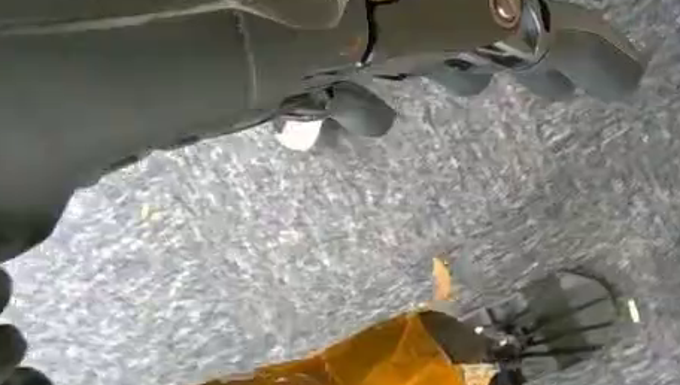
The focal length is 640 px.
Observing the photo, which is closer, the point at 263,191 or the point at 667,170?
the point at 667,170

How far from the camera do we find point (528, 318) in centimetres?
70.8

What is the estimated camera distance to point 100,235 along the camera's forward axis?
1134mm

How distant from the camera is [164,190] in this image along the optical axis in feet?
3.43

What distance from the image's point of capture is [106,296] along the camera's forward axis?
44.93 inches

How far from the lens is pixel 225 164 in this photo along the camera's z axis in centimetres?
97.4

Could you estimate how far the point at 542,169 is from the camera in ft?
2.36

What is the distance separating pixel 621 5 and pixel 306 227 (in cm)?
49.2

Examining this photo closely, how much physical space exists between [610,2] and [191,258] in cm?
69.9

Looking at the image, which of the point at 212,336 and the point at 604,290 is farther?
the point at 212,336

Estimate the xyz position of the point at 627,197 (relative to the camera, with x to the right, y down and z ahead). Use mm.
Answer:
(318, 3, 670)

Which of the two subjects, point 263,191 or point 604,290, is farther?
point 263,191

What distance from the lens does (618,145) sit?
0.67 meters

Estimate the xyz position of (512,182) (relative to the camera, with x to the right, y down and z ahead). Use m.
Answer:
(0.204, -0.013, 0.741)

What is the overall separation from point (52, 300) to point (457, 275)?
0.77m

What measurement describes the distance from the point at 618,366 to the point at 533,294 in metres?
0.13

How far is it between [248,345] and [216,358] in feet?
0.23

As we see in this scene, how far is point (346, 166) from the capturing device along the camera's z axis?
2.837 feet

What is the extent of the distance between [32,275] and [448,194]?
0.82m

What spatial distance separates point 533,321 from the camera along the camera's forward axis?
70.4 centimetres

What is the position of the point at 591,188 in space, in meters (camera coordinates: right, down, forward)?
(0.284, -0.006, 0.690)
